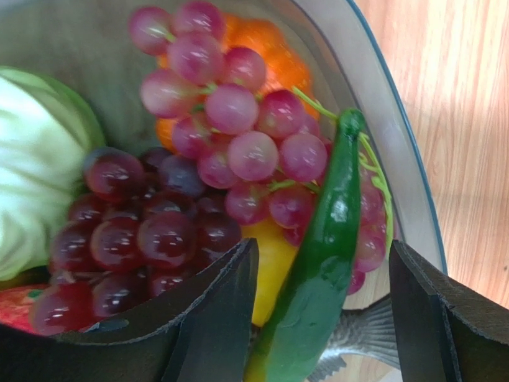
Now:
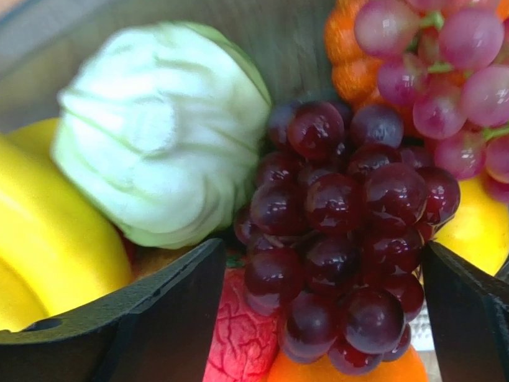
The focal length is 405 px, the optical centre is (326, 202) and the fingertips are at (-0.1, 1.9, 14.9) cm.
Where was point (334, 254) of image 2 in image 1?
[118, 289]
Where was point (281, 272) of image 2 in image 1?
[67, 306]
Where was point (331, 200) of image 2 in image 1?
[114, 241]
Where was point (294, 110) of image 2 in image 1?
[97, 157]
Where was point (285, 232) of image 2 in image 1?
[82, 268]
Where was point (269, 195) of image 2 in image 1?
[66, 234]
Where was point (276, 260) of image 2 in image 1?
[63, 295]
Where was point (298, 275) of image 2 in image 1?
[84, 309]
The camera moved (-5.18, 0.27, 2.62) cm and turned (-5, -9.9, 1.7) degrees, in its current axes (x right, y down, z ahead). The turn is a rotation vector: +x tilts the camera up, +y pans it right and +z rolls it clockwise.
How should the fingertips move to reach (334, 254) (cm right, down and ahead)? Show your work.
Match in image 1: (118, 289)
Lens distortion: small
Without the rotation = (118, 289) rotated by (5, 9.9, -1.7) degrees = (204, 253)
Shift in x = 204 - 334 = -130 px
Pixels from centre = 204 - 326 = -122 px
Depth = (focal length · move right - pixels from centre · move ahead) / shift = (405 · (-5.18) - (-122) · 2.62) / (-130) = (-2097.9 - (-319.64)) / (-130) = -1778.26 / (-130) = 13.7 cm
Right of the camera = (x - centre x) · depth / focal length = (334 - 326) · 13.7 / 405 = 0.3 cm
Down from the camera = (y - centre y) · depth / focal length = (254 - 202) · 13.7 / 405 = 1.8 cm
Offset = (right, down, depth) - fingertips = (0.3, 1.8, 13.7) - (-0.1, 1.9, 14.9) = (0.4, -0.1, -1.2) cm
Between the fingers? maybe
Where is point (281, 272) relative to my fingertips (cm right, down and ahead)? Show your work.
Match in image 1: (67, 306)
Lens distortion: small
Without the rotation = (67, 306) rotated by (5, 9.9, -1.7) degrees = (162, 268)
Shift in x = 162 - 281 = -119 px
Pixels from centre = 162 - 326 = -164 px
Depth = (focal length · move right - pixels from centre · move ahead) / shift = (405 · (-5.18) - (-164) · 2.62) / (-119) = (-2097.9 - (-429.68)) / (-119) = -1668.22 / (-119) = 14.0 cm
Right of the camera = (x - centre x) · depth / focal length = (281 - 326) · 14.0 / 405 = -1.6 cm
Down from the camera = (y - centre y) · depth / focal length = (272 - 202) · 14.0 / 405 = 2.4 cm
Offset = (right, down, depth) - fingertips = (-1.6, 2.4, 14.0) - (-0.1, 1.9, 14.9) = (-1.5, 0.5, -0.9) cm
Between the fingers? yes
